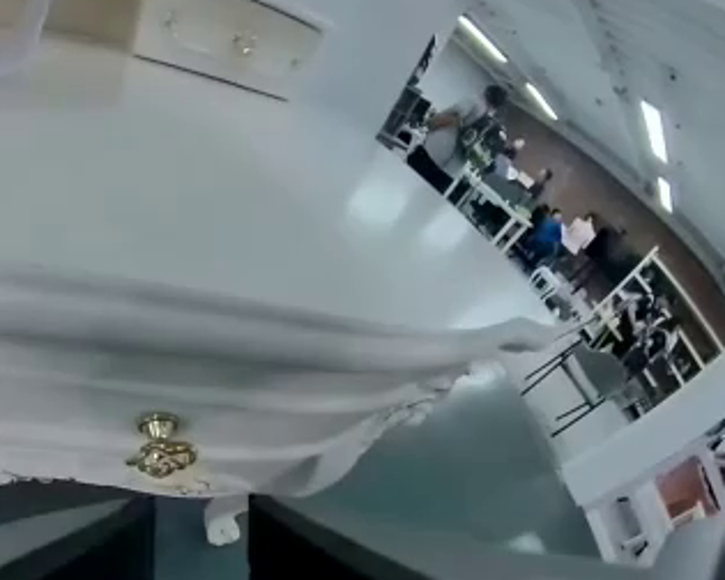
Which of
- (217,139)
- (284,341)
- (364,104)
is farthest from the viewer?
(364,104)

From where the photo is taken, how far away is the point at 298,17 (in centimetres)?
28.4

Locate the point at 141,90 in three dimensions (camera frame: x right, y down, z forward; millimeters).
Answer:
(-125, -133, 175)

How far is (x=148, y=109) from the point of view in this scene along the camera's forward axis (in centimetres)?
15.7

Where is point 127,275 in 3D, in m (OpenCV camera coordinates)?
(-0.059, -0.005, 0.075)

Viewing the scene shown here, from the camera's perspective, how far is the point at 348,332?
0.371 feet

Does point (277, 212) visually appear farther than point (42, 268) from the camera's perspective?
Yes

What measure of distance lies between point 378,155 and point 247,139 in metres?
0.201

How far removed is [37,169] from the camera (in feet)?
0.255

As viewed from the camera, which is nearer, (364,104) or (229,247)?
(229,247)

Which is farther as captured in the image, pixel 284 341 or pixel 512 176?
pixel 512 176

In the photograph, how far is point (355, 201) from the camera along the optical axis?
214 millimetres

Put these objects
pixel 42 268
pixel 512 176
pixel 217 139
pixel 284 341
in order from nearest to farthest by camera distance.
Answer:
pixel 42 268, pixel 284 341, pixel 217 139, pixel 512 176

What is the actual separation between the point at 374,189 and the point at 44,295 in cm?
22.5

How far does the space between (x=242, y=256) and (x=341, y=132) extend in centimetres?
30.4

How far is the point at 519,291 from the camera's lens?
0.290m

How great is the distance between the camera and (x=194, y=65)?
0.856 ft

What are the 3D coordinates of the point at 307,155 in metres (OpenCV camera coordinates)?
(-0.033, -0.091, 0.232)

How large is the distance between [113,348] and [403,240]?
169mm

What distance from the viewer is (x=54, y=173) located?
0.266 feet

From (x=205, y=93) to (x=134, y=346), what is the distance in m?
0.239

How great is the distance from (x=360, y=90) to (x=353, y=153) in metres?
0.328

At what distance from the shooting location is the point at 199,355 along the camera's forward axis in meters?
0.086
